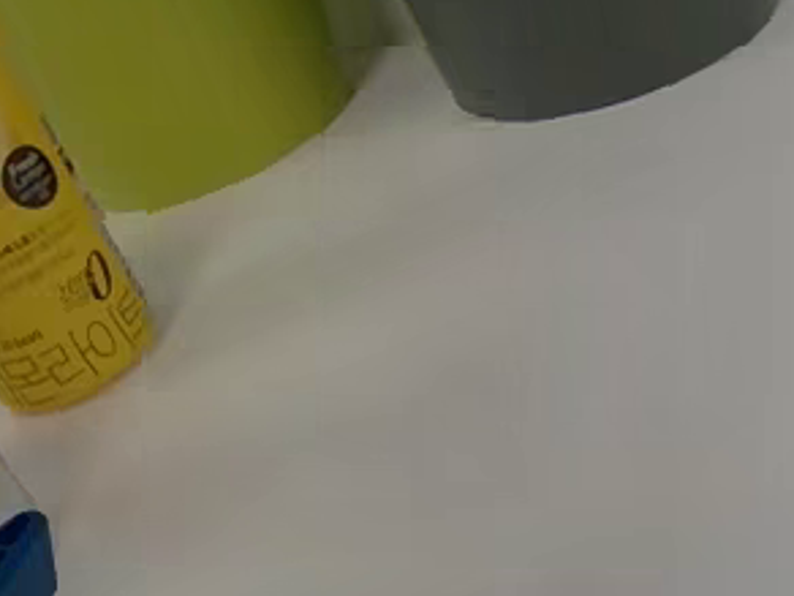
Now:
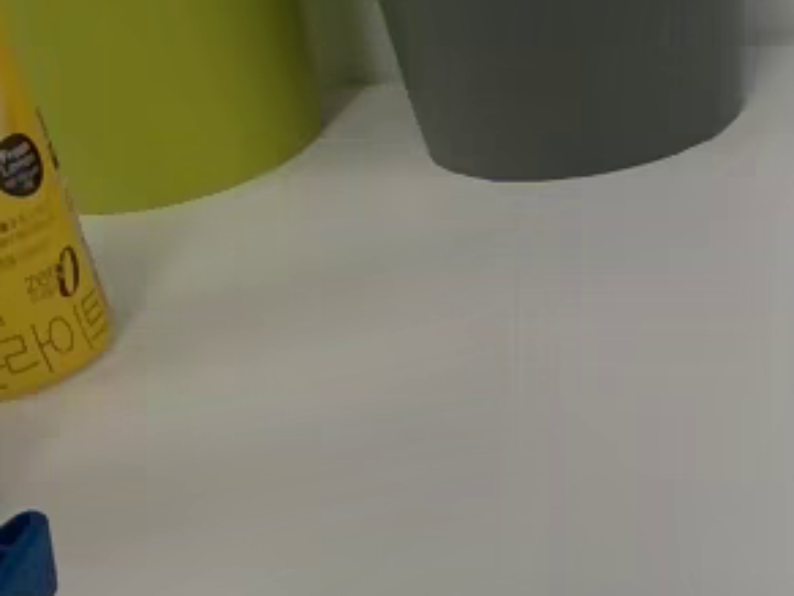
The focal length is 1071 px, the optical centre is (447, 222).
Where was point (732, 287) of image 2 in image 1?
[774, 197]
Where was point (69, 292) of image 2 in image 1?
[103, 296]
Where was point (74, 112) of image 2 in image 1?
[100, 115]
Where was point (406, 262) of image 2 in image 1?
[439, 218]
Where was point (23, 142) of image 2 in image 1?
[30, 153]
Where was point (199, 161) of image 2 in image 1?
[230, 146]
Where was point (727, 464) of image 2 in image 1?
[776, 385]
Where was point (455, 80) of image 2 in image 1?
[468, 24]
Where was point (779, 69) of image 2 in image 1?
out of view
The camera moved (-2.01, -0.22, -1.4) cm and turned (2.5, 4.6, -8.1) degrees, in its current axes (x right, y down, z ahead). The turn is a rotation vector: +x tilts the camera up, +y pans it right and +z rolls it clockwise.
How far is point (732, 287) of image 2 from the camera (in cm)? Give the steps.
Match in image 1: (774, 197)
Lens distortion: small
Corrected for the turn = (774, 197) rotated by (-2.5, -4.6, 8.1) degrees = (680, 283)
Shift in x = 680 − 732 = -52 px
Pixels from centre = 680 − 447 = 233 px
Depth = (focal length × move right − pixels from centre × move ahead) ÷ shift = (1071 × (-2.01) − 233 × (-1.4)) ÷ (-52) = (-2152.71 − (-326.2)) ÷ (-52) = -1826.51 ÷ (-52) = 35.1 cm
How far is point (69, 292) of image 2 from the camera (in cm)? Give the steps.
Match in image 1: (103, 296)
Lens distortion: small
Corrected for the turn = (103, 296) rotated by (-2.5, -4.6, 8.1) degrees = (-6, 289)
Shift in x = -6 − 69 = -75 px
Pixels from centre = -6 − 447 = -453 px
Depth = (focal length × move right − pixels from centre × move ahead) ÷ shift = (1071 × (-2.01) − (-453) × (-1.4)) ÷ (-75) = (-2152.71 − 634.2) ÷ (-75) = -2786.91 ÷ (-75) = 37.2 cm
